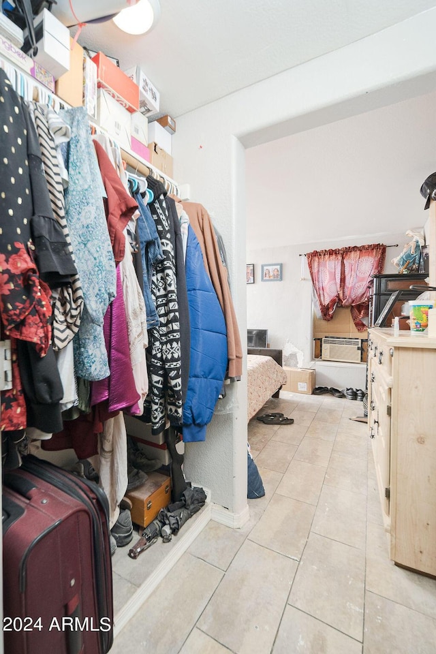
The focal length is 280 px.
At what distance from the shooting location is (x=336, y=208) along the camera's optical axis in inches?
125

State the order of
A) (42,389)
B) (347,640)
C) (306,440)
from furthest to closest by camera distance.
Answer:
(306,440) → (347,640) → (42,389)

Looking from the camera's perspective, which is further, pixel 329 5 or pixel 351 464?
pixel 351 464

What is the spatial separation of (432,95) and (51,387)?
2.31m

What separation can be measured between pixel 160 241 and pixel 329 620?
157cm

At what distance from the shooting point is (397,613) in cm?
108

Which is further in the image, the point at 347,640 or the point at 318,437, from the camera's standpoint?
the point at 318,437

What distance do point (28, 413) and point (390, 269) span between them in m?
4.65

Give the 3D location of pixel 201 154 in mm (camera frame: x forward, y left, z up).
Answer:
(1528, 88, 943)

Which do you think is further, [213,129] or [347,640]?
[213,129]

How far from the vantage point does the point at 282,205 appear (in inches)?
121

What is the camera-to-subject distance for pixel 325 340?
15.1 ft

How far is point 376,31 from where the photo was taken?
3.76 feet

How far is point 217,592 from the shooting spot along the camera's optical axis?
45.2 inches

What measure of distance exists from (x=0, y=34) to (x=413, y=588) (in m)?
2.41

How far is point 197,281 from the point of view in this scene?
1.18 meters

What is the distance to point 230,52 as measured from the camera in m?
1.24

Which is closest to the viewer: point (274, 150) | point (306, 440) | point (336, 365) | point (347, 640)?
point (347, 640)

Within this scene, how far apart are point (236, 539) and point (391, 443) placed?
912mm

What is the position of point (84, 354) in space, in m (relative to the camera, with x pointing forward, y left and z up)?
(0.70, 0.34, -0.07)

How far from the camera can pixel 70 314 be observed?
2.17ft

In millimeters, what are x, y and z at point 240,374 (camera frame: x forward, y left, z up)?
(1316, -105, -224)

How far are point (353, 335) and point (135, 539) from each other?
4.16 m
